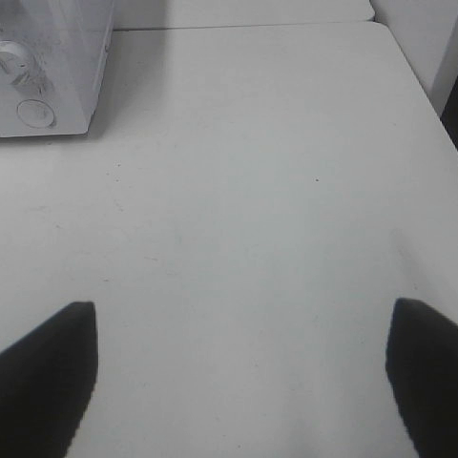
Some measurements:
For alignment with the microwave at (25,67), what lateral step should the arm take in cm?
Left: 18.8 centimetres
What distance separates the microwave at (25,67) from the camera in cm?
43.2 centimetres
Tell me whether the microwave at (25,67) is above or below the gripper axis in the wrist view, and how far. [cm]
Up: 3.9 centimetres
